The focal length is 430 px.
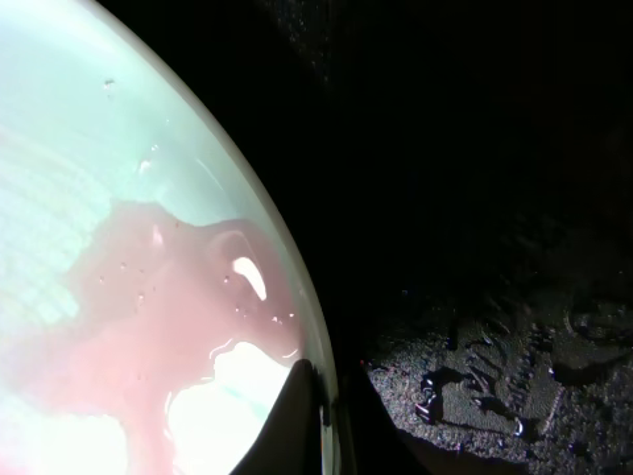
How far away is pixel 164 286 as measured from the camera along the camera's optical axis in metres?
0.109

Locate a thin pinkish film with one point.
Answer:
(123, 330)

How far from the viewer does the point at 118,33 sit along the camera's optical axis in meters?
0.092

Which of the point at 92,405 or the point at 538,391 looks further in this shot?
the point at 92,405

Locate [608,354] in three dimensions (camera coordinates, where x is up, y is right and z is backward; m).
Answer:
(-0.025, 0.062, -0.091)

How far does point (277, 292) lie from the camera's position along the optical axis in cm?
10.2

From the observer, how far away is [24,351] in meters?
0.125

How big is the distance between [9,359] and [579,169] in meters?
0.157

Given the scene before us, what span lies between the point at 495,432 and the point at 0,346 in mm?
140

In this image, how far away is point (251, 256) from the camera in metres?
0.101

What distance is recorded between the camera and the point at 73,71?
3.86 inches

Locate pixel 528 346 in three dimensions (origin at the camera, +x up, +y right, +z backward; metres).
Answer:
(-0.024, 0.046, -0.093)

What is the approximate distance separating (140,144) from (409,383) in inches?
3.35

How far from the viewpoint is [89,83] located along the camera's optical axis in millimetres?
98

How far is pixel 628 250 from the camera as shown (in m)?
0.083

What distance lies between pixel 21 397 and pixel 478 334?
0.133 m

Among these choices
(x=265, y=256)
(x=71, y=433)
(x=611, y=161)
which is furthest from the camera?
(x=71, y=433)

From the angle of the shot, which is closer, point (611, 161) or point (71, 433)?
point (611, 161)
